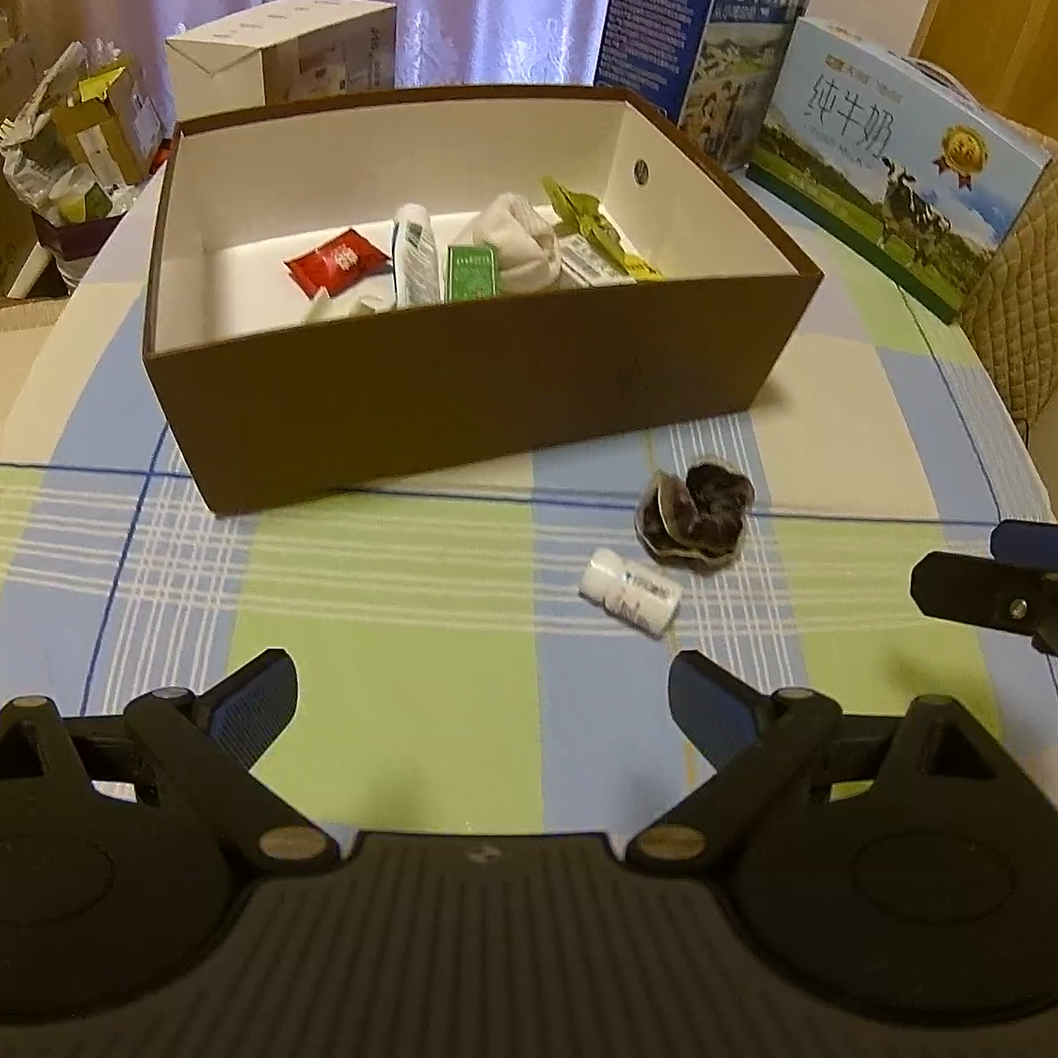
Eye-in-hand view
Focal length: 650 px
<question>Between the small white bottle at (632, 592) and the white tube at (412, 240), what's closest to the camera?</question>
<answer>small white bottle</answer>
<question>Can I get the width of the small white bottle at (632, 592), in meters? Leave out the unit.</question>
<answer>0.027</answer>
<question>Distance of the red candy packet from the lens, in meters? Leave out the unit.</question>
<answer>0.409</answer>
<question>From the small white bottle at (632, 592), how far is the white cloth at (508, 224), in meters? Leave out the unit.</question>
<answer>0.232</answer>
<question>The small white bottle at (632, 592), length end to end, in meters? Leave out the unit.</question>
<answer>0.048</answer>
